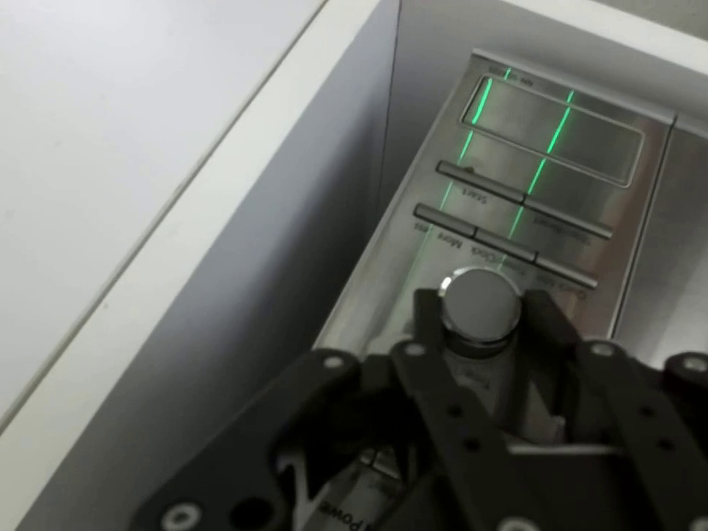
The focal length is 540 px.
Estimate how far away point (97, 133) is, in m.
0.193
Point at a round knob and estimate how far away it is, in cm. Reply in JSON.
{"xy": [481, 299], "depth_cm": 17.2}
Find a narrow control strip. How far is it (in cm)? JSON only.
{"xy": [448, 168], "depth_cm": 21.0}
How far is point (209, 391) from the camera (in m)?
0.222
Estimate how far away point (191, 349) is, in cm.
19.2
